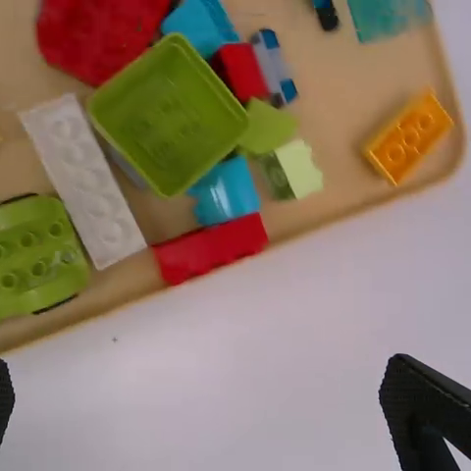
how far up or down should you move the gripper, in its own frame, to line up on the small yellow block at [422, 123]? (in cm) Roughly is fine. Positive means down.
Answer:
-3
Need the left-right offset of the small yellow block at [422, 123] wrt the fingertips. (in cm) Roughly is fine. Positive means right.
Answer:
+15
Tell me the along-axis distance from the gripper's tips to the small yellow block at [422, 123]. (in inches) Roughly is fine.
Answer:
8
